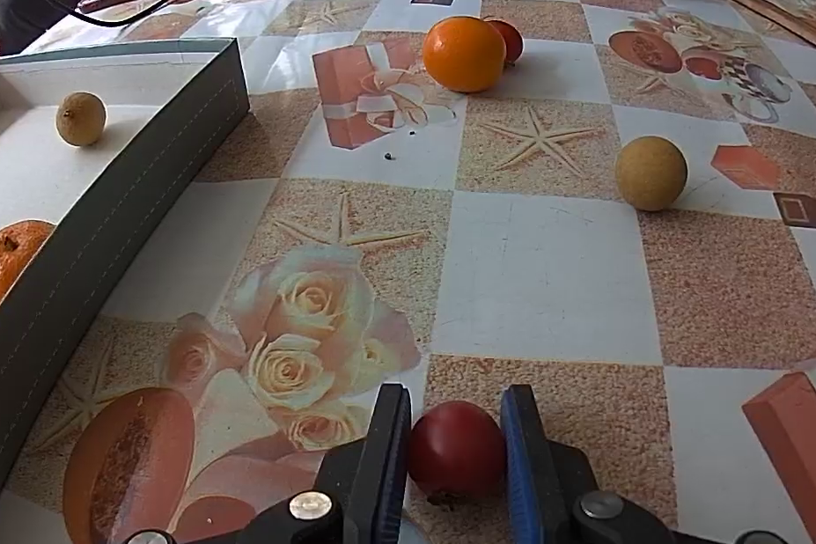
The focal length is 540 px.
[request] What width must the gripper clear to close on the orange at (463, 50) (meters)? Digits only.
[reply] 0.035
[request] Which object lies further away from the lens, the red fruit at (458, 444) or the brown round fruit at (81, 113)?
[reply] brown round fruit
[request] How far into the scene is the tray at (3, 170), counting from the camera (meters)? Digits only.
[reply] 0.200
